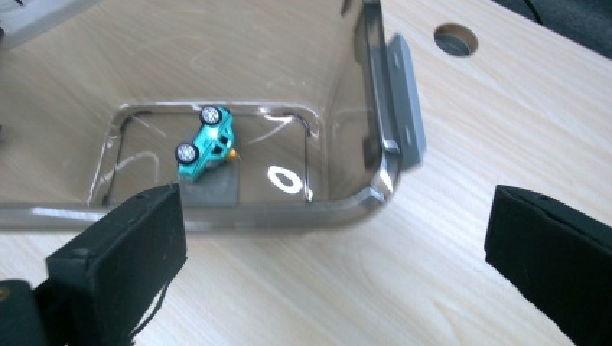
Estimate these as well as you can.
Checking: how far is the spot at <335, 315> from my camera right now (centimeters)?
23.6
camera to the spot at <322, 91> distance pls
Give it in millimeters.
310
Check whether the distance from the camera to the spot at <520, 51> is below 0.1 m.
nope
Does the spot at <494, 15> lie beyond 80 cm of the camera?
nope
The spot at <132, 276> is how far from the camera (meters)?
0.063
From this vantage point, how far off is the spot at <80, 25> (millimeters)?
327
